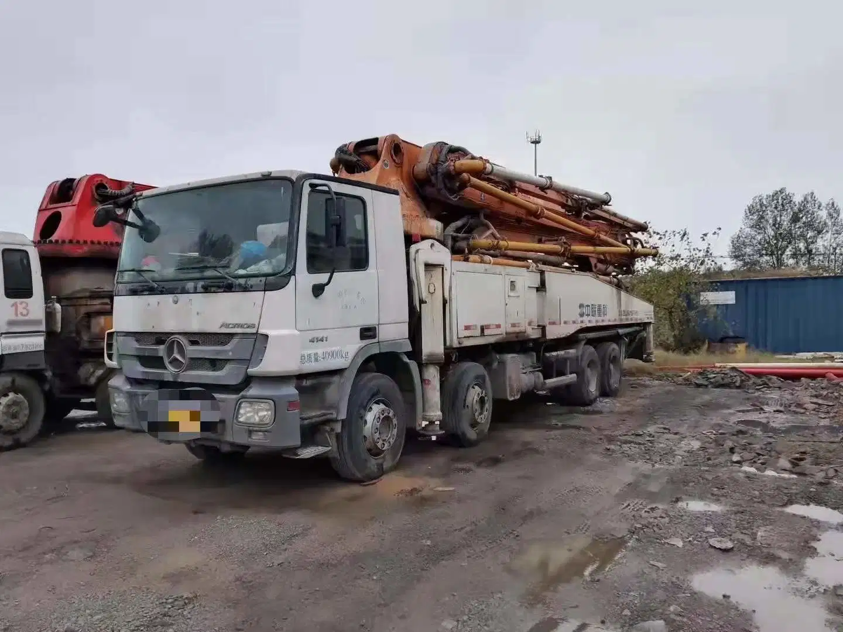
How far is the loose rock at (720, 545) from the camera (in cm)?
453.1
